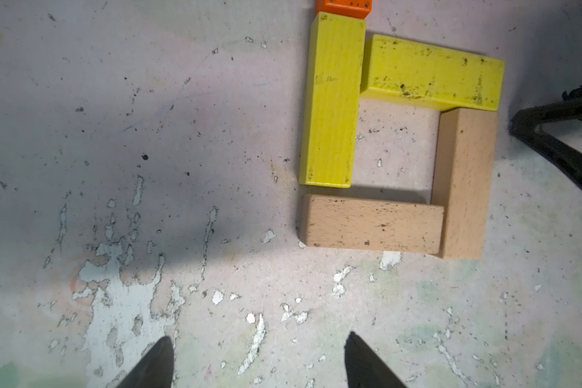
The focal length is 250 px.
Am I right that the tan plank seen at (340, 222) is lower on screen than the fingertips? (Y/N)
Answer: N
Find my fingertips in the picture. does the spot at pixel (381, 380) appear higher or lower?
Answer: lower
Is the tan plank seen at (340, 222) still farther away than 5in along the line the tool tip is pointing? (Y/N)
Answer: N
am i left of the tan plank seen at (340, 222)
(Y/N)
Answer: Y
